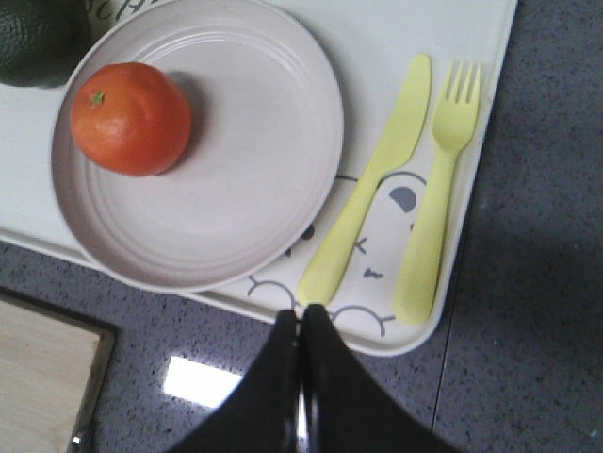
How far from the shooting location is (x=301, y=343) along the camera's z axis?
0.095 m

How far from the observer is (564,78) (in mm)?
276

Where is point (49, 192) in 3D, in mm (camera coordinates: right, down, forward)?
(-181, -16, 340)

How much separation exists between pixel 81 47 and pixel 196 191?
0.451ft

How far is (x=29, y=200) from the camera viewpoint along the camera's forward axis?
1.123ft

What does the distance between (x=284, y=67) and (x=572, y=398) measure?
259mm

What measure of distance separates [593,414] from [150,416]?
0.254 m

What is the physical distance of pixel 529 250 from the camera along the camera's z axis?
0.264 meters

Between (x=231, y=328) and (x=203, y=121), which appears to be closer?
(x=231, y=328)

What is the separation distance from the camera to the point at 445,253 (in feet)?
0.861

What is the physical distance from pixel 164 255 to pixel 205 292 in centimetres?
4.0

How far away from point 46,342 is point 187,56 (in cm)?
21.5

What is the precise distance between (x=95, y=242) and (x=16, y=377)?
0.103 metres

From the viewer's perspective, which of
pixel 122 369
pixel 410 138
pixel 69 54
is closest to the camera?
pixel 410 138

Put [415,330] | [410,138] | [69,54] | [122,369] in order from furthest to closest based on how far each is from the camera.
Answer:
[69,54], [122,369], [410,138], [415,330]

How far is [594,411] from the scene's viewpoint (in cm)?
24.4

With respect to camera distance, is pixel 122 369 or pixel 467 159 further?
pixel 122 369

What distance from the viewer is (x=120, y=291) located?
0.316m

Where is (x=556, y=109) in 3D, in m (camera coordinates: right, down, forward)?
(0.151, -0.062, 0.274)

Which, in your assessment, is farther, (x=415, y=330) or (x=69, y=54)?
(x=69, y=54)

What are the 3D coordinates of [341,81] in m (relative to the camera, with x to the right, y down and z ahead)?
(0.028, -0.087, 0.304)

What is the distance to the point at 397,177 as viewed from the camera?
0.929 feet

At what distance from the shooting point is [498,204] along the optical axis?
0.893 feet
